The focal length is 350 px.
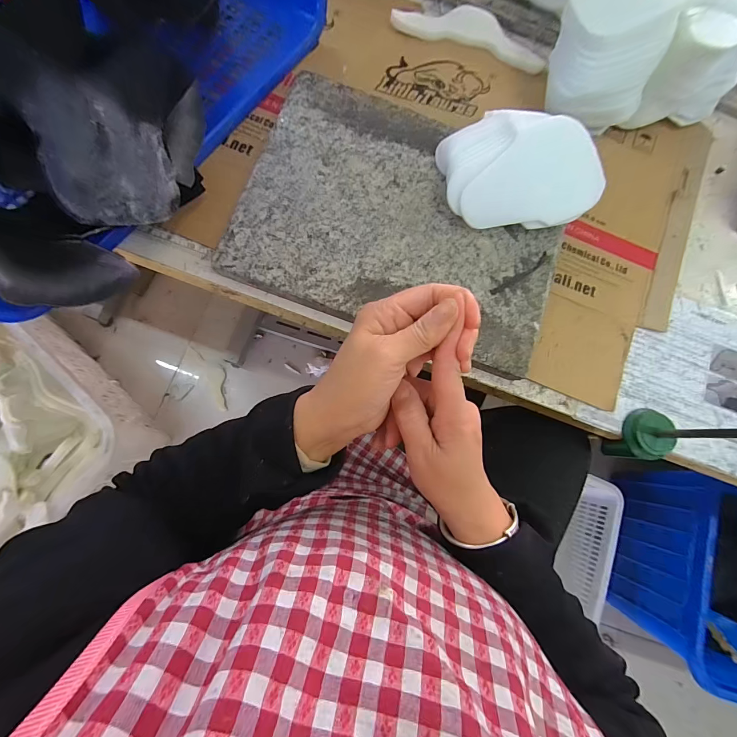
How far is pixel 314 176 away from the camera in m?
0.445

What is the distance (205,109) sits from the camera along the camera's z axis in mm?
461

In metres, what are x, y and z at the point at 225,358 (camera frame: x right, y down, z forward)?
(-0.471, -0.030, 1.142)

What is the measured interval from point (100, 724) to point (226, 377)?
1092mm

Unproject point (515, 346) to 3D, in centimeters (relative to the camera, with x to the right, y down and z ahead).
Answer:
(17.7, -2.6, 42.7)

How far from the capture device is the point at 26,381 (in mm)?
695

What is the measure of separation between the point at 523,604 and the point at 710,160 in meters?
0.694

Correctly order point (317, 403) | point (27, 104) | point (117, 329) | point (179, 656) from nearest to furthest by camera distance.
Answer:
point (179, 656) → point (317, 403) → point (27, 104) → point (117, 329)

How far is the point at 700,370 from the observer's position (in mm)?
475

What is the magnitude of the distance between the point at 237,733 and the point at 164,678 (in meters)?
0.040

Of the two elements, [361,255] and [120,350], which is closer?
[361,255]

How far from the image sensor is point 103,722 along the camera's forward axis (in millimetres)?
124

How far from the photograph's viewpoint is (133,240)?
0.438m

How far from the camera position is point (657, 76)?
46.5 cm

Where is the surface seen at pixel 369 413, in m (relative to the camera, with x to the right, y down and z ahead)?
(0.001, 0.032, 0.247)

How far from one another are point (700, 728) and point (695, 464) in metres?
1.244

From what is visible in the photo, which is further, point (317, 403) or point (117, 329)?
point (117, 329)

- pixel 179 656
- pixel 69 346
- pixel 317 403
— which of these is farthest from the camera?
pixel 69 346

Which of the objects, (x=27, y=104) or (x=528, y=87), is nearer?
(x=27, y=104)

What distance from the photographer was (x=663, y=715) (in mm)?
1082

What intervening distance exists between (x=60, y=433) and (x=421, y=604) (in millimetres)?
910

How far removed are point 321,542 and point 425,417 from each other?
0.110 metres

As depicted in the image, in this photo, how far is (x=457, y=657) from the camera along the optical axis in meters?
0.186
